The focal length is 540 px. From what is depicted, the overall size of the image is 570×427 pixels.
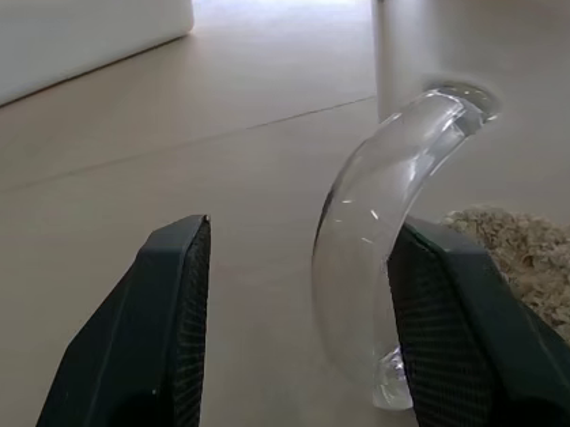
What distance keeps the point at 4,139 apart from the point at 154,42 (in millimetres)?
138

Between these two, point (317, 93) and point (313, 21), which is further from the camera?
point (313, 21)

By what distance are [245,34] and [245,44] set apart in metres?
0.023

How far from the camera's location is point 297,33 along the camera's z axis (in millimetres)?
389

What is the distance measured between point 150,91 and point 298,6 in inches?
6.57

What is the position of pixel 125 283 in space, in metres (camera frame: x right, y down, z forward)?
(-0.021, 0.009, 0.073)

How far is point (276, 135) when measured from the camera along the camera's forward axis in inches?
10.41

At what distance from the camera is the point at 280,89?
0.308m

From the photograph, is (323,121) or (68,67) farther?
(68,67)

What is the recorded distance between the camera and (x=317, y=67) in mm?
327

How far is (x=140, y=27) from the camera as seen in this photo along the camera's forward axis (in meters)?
0.388

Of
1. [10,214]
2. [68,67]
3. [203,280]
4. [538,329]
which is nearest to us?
[538,329]

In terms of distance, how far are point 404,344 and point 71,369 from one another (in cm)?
5.6

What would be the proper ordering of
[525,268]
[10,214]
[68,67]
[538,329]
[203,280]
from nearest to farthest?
[538,329]
[203,280]
[525,268]
[10,214]
[68,67]

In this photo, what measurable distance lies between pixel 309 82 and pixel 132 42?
15.7 centimetres

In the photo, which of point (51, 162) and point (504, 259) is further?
point (51, 162)

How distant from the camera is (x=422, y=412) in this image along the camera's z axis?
0.276 ft

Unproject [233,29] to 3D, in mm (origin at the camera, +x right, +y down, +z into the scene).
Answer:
(-40, -147, 424)

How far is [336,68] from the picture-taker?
32.0cm

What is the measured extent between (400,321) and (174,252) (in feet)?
0.139

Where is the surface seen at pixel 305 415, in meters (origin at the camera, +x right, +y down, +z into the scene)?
(0.005, 0.046, 0.126)

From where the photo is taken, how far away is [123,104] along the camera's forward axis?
334mm

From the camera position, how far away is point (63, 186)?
0.259 m
